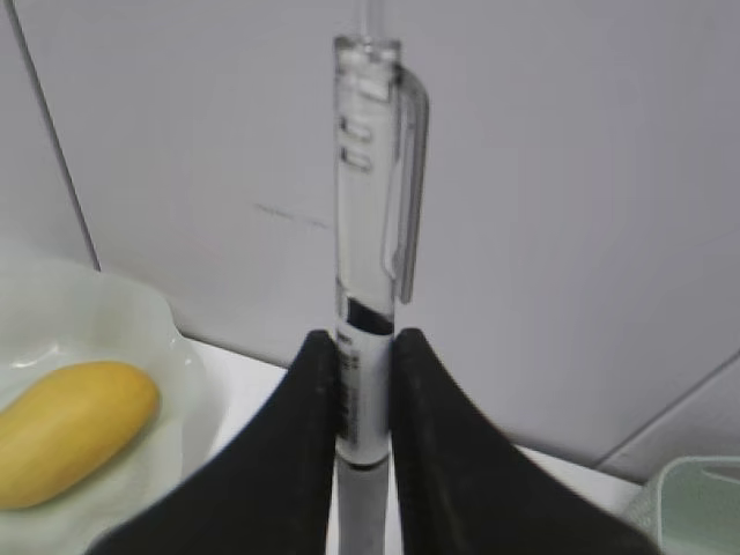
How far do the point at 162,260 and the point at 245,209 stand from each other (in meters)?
0.097

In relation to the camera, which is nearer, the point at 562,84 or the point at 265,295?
the point at 562,84

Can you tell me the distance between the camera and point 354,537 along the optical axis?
13.1 centimetres

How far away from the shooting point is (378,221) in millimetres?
100

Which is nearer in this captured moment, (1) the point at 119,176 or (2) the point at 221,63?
(2) the point at 221,63

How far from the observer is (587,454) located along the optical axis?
1.394ft

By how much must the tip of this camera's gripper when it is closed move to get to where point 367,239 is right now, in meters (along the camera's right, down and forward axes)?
(0.000, -0.028, -0.020)

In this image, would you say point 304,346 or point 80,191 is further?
point 80,191

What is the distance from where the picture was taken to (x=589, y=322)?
32.0cm

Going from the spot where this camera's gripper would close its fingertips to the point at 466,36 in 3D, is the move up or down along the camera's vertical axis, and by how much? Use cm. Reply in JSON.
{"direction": "up", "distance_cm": 11.3}

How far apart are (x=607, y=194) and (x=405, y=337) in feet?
0.592

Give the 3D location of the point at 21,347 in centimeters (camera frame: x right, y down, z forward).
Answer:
(-25.4, 6.6, 41.4)

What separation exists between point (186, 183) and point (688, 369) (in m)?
0.307

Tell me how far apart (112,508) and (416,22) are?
339 millimetres

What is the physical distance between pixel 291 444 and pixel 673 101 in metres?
0.208

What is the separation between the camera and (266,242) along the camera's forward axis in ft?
1.144

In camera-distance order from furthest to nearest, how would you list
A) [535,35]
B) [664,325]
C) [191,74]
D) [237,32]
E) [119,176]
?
[119,176] > [664,325] > [191,74] > [237,32] > [535,35]

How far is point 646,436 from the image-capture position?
38.4cm

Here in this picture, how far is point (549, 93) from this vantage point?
0.232 m

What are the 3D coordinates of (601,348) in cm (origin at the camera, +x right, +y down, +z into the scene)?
(13.4, 5.4, 33.4)

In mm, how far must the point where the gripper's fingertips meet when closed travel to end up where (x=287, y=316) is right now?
286

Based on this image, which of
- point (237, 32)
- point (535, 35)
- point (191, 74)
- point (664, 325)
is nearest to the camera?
point (535, 35)

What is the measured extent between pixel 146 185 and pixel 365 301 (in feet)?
0.906

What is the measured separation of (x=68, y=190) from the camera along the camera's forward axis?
1.195 feet

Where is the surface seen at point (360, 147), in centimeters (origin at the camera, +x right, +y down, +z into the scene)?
(-0.2, -1.8, 9.4)

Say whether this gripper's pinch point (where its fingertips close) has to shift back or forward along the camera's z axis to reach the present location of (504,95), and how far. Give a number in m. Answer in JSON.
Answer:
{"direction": "forward", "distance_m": 0.117}

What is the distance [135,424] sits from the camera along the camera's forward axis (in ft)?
1.217
